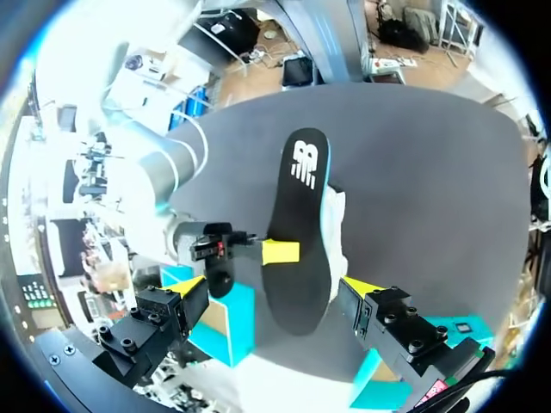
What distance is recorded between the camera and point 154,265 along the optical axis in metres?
2.20

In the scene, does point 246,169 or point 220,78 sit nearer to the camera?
point 246,169

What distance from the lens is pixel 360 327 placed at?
0.07 metres

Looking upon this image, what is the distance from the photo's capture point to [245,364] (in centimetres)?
61.0

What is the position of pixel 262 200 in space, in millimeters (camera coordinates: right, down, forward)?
(-35, -33, 540)

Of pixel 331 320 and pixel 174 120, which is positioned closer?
pixel 331 320

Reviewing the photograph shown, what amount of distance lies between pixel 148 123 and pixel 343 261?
12.322 feet

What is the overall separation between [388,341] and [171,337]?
0.307 ft

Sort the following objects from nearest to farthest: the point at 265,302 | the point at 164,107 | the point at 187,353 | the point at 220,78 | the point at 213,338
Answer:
1. the point at 265,302
2. the point at 213,338
3. the point at 187,353
4. the point at 220,78
5. the point at 164,107

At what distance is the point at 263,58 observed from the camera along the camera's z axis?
139.5 cm

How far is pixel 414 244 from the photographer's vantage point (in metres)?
0.34

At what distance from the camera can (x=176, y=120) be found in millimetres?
1866

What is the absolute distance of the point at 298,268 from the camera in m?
0.19

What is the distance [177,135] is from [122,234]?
2305mm

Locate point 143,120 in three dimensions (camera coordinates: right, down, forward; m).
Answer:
(-2.714, -1.894, 2.713)

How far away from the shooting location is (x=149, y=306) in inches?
2.59

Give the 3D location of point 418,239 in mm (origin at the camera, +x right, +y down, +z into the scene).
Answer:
(353, 70, 336)

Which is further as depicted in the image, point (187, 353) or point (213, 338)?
point (187, 353)

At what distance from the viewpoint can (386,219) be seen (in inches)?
14.88

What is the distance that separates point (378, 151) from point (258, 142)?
0.35 metres

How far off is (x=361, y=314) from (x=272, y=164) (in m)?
0.49

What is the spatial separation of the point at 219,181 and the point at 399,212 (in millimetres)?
567

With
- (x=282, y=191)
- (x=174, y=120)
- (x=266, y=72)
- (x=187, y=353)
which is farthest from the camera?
(x=174, y=120)
